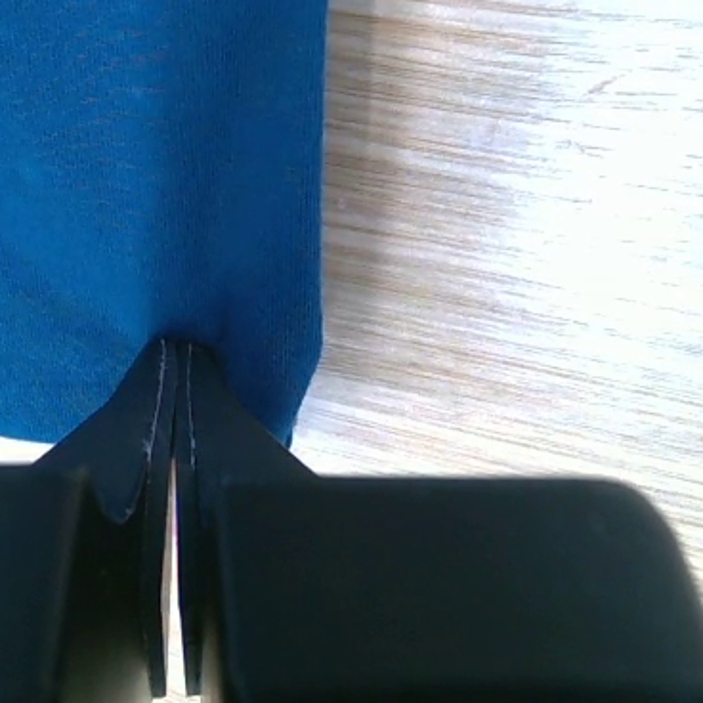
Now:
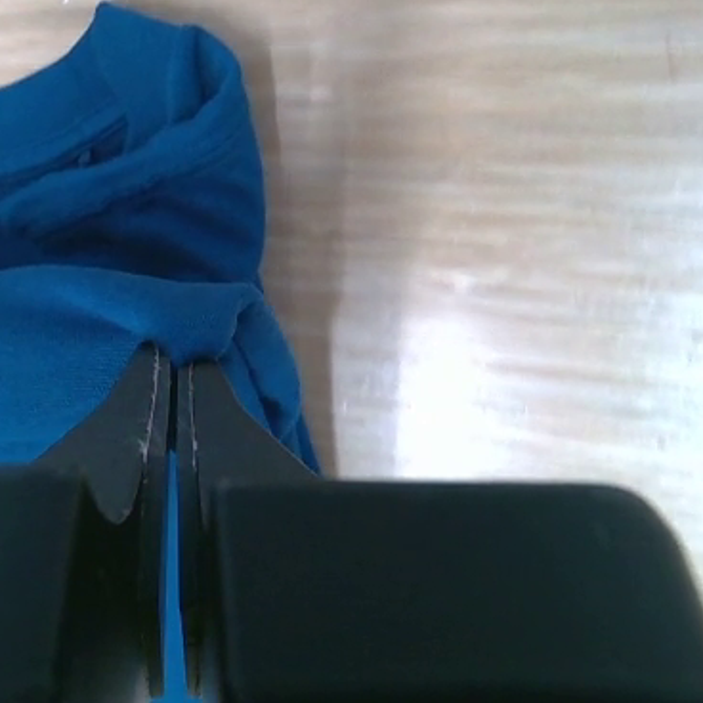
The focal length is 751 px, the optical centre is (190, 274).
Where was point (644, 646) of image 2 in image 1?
on the gripper
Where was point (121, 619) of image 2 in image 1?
on the gripper
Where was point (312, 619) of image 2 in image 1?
on the gripper
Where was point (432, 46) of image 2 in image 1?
out of view
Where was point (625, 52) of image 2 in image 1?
out of view
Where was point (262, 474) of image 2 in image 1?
on the gripper
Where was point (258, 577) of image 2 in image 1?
on the gripper
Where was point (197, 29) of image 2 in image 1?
out of view
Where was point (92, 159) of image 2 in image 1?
out of view
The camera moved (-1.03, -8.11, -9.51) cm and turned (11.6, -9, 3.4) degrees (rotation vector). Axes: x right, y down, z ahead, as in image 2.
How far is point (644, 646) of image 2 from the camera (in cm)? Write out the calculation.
In image 1: it moves with the camera, so can't triangulate
Depth by eye ≈ 3.0 cm
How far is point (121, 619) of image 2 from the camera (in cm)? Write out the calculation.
In image 1: it moves with the camera, so can't triangulate
Depth by eye ≈ 5.5 cm
